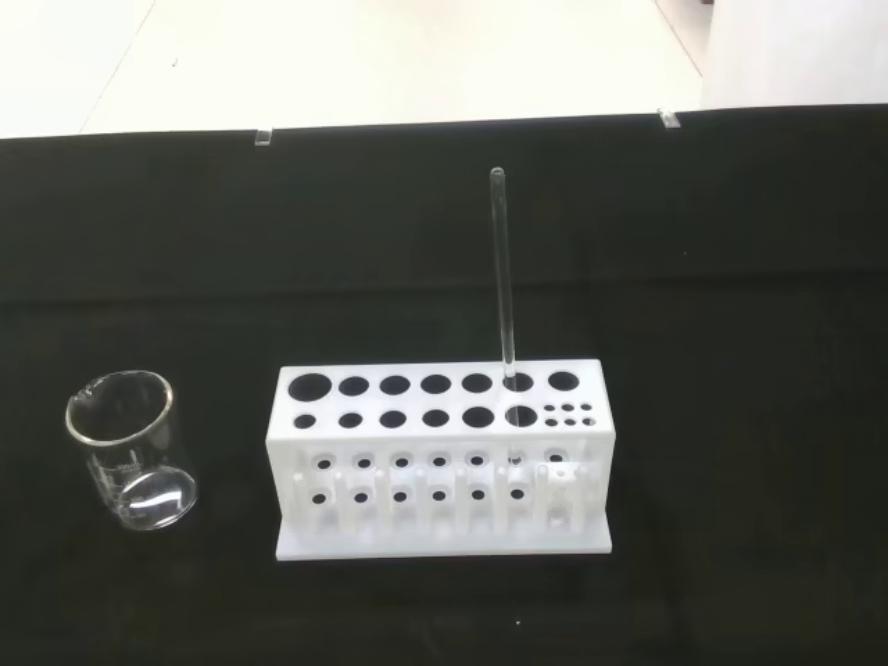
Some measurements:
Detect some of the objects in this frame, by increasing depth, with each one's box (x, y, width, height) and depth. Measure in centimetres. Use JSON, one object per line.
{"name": "glass stirring rod", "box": [490, 166, 26, 225], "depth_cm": 49.5}
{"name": "white test tube rack", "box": [266, 359, 350, 202], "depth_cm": 56.5}
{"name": "clear glass beaker", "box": [65, 370, 132, 160], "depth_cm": 59.4}

